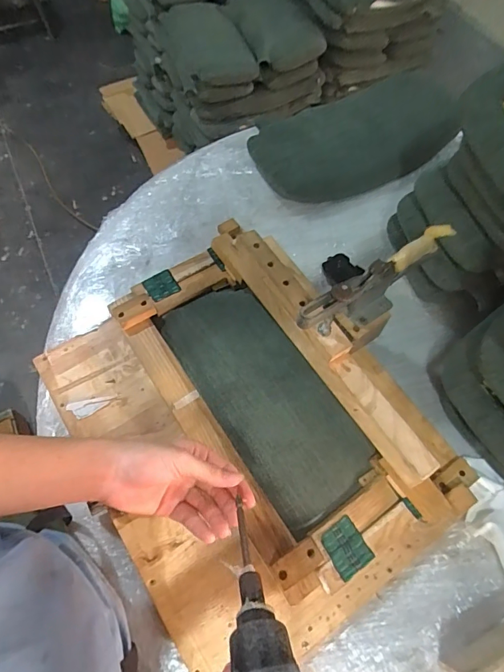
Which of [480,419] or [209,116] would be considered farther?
[209,116]

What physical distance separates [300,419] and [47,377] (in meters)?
0.394

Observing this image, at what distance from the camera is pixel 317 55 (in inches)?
49.94

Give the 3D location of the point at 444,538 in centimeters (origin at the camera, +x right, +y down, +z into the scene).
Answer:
(25.6, 26.9, 56.3)

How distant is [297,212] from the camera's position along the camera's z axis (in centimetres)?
81.2

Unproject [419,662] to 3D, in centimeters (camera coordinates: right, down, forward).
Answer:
(20.0, 38.9, 50.5)

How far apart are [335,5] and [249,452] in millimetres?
1323

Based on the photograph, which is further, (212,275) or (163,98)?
(163,98)

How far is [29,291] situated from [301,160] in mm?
1363

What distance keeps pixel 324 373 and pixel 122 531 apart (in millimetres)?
337

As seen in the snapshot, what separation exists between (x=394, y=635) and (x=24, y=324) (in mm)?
1626

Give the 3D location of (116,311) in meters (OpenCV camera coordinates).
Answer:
(-0.202, -0.037, 0.630)

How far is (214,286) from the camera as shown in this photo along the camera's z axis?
674mm

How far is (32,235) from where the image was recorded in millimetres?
1868

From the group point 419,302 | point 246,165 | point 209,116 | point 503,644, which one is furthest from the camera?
point 209,116

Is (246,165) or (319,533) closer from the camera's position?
(319,533)

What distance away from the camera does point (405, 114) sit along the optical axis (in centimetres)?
81.9

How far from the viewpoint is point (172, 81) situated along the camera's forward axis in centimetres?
154.8

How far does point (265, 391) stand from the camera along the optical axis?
0.577 meters

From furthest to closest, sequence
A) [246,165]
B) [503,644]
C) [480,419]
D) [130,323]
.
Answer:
[246,165], [130,323], [480,419], [503,644]

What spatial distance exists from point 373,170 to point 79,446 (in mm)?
726

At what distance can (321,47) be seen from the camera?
4.145 ft

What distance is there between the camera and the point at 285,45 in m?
1.268
